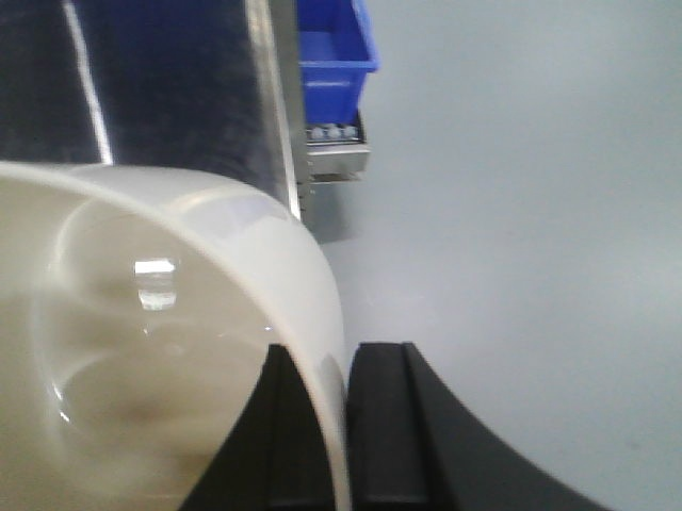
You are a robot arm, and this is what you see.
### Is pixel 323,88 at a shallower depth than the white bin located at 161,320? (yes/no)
No

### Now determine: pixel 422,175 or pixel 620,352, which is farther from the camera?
Pixel 422,175

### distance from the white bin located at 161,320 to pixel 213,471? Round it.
Approximately 10 centimetres

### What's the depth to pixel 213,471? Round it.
Approximately 8 centimetres

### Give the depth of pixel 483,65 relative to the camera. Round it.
Approximately 155 centimetres

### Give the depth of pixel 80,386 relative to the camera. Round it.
Approximately 16 centimetres

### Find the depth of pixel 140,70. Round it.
Approximately 36 centimetres

